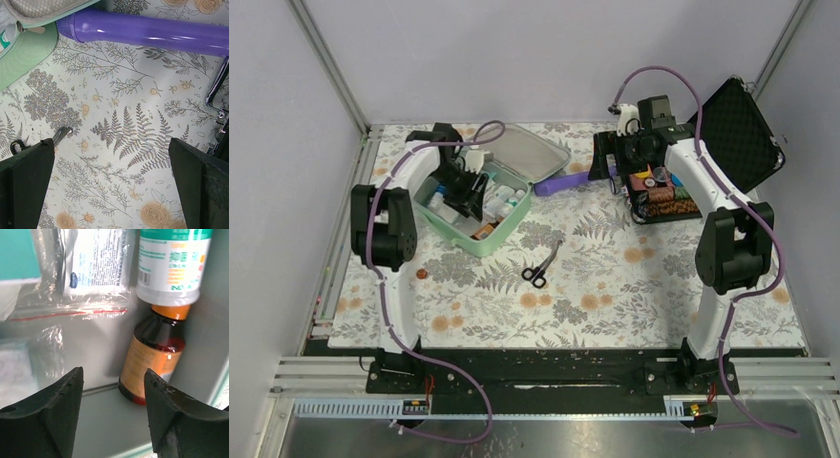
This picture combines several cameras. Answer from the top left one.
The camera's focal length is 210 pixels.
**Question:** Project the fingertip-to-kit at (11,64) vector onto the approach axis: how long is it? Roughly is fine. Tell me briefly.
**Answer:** 169 millimeters forward.

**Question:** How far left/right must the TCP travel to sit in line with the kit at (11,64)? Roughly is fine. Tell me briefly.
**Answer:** 148 millimeters to the left, approximately.

